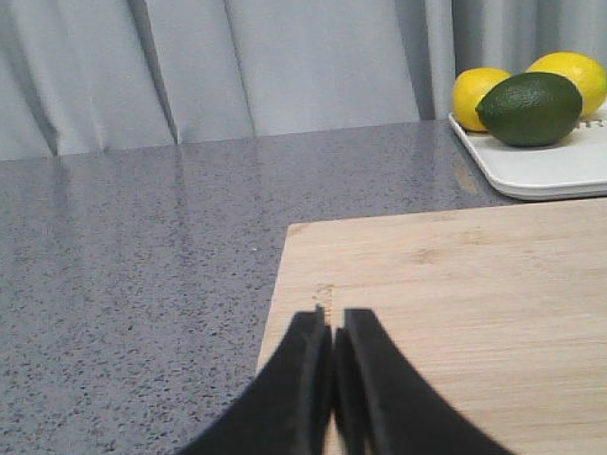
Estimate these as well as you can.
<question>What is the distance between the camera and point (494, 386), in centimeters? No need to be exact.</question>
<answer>It's 22 centimeters away.</answer>
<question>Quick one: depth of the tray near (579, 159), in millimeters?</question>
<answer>484 millimeters or so.</answer>
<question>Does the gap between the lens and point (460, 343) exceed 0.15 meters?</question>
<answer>yes</answer>
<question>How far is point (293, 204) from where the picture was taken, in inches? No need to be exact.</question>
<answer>It's about 19 inches away.</answer>
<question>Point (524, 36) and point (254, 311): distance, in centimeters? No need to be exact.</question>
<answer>roughly 53 centimeters</answer>
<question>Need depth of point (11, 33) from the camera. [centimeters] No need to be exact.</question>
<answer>Estimated at 65 centimeters.</answer>
